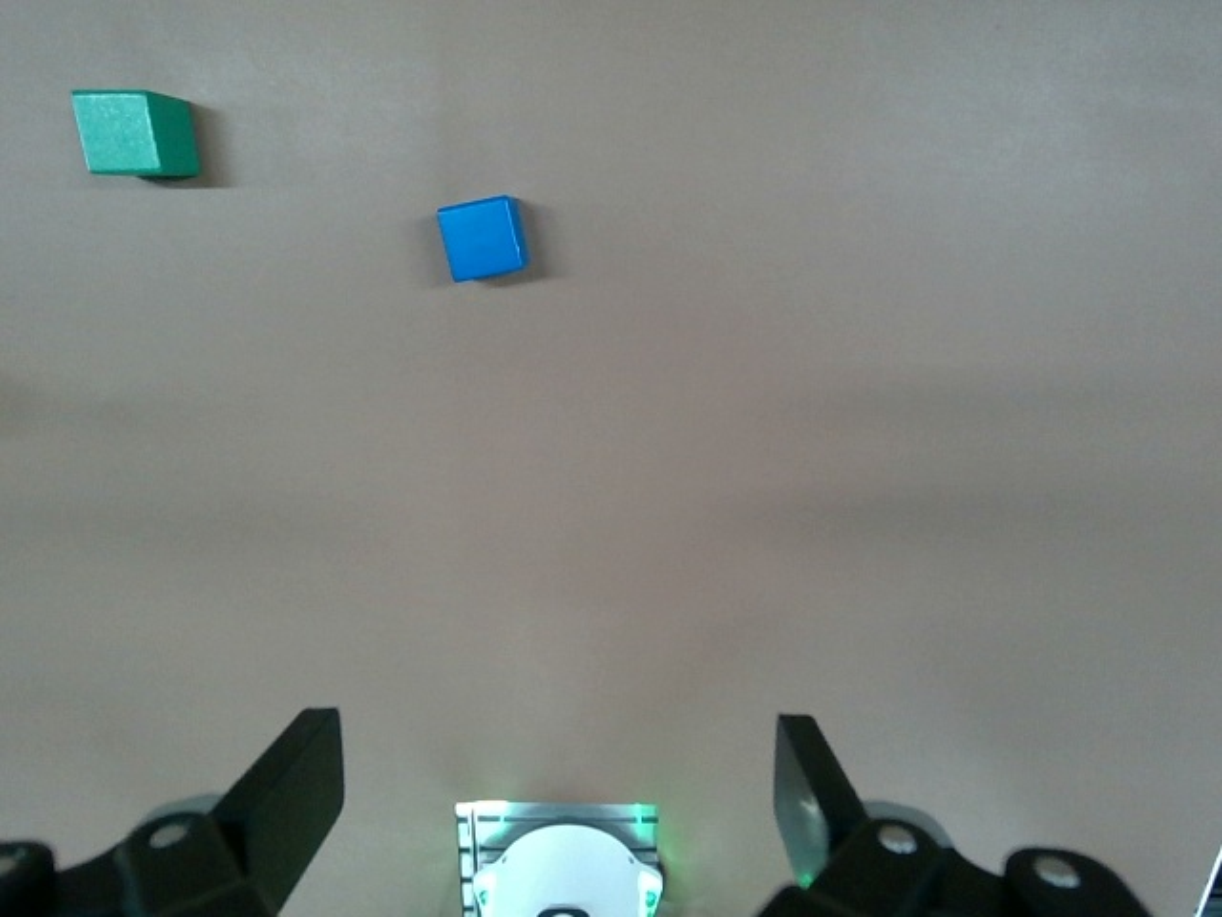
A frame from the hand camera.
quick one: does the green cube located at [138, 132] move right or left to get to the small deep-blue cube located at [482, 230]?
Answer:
right
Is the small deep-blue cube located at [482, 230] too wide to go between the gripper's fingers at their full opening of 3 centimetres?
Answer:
Yes.
